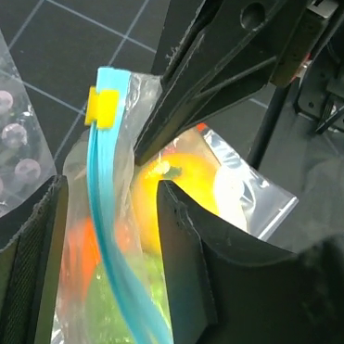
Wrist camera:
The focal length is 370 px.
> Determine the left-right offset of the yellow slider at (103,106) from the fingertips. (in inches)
Roughly 0.1 inches left for the yellow slider at (103,106).
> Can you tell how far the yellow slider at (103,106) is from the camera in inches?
I'd say 5.8 inches.
